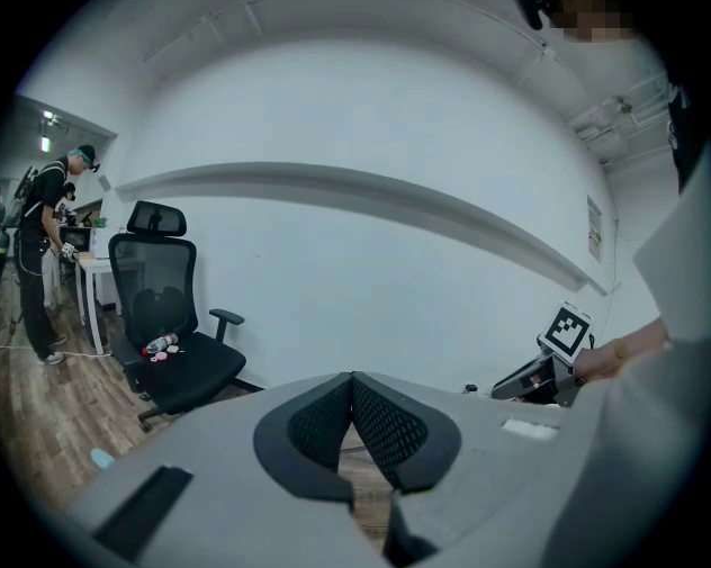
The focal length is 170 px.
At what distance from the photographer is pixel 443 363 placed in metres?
0.97

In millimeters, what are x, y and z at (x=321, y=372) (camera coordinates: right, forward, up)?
(-215, 990, -562)

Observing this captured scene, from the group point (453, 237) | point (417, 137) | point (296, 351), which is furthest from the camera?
point (296, 351)

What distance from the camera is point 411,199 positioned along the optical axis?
0.87 m

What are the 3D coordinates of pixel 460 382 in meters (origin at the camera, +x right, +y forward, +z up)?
(0.744, 0.992, -0.695)

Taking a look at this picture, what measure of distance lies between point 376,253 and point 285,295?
1.857 ft

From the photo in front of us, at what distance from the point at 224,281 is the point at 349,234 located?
2.783ft

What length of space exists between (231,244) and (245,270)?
0.20 m

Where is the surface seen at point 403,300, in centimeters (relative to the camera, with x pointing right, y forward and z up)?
(26.7, 93.0, -9.4)

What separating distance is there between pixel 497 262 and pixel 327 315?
110.2 centimetres

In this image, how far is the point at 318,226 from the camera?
89.2 cm

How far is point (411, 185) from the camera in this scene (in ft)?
2.39

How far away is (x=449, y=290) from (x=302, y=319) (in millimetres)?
873

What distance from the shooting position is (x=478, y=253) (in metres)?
0.89

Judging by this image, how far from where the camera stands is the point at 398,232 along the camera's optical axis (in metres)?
0.89

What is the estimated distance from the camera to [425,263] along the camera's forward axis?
90.5cm

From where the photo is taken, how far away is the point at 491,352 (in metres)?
0.96

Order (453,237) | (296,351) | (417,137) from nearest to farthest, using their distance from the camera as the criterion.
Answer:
(417,137) → (453,237) → (296,351)

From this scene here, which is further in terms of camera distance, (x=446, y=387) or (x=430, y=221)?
(x=446, y=387)

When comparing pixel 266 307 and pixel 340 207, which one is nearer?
pixel 340 207

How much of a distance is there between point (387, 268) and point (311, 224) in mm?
483

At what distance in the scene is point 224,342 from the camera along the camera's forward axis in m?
0.98

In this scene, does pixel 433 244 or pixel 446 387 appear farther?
pixel 446 387
